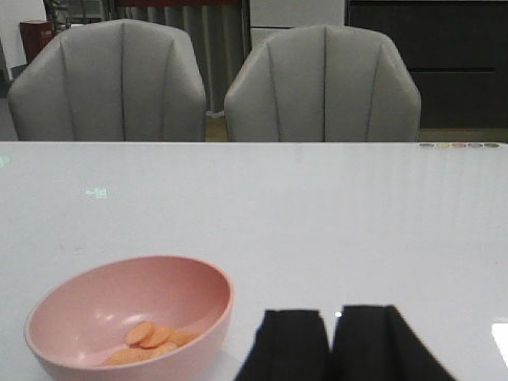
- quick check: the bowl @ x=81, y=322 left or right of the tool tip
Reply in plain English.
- To bring the tool in line with the bowl @ x=81, y=322, nudge it left.
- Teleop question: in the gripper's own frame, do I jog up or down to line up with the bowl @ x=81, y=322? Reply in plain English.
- In the end effector's frame, pointing straight at the bowl @ x=81, y=322 requires the gripper to move down.
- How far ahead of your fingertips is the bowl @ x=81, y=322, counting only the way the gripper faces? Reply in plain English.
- Along the gripper's pointing direction, the bowl @ x=81, y=322 lies ahead of the fingertips by 23.0 cm.
